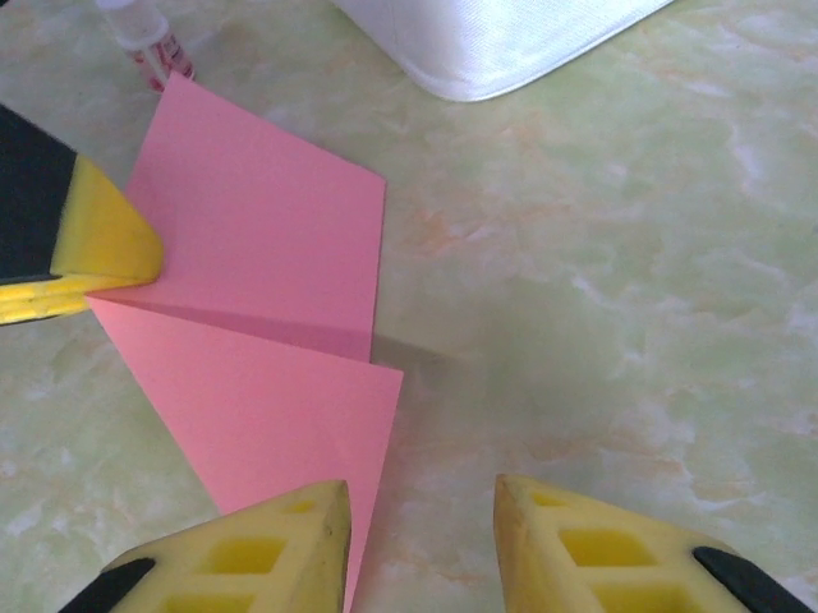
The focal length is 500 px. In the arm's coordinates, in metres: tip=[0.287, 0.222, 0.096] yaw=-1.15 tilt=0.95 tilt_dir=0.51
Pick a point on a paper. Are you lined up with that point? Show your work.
Paper: at (270, 230)
Spot straight below the gripper: (454, 539)
Gap right in the image: about -0.063 m
Gap up in the image: about 0.107 m
Image right, in the arm's axes = (cos(yaw), sin(yaw)) = (cos(-1.15), sin(-1.15)) = (0.408, -0.913)
Image up, in the arm's axes = (-sin(yaw), cos(yaw)) = (0.913, 0.408)
Move = gap right * image right + gap up * image up = -0.063 * (0.408, -0.913) + 0.107 * (0.913, 0.408) = (0.072, 0.101) m
Goal = tip + move = (0.287, 0.222) + (0.072, 0.101) = (0.359, 0.323) m
Length of the move = sqrt(0.072^2 + 0.101^2) = 0.124 m
Lined up (within 0.02 m)? 0.124 >= 0.02, so no
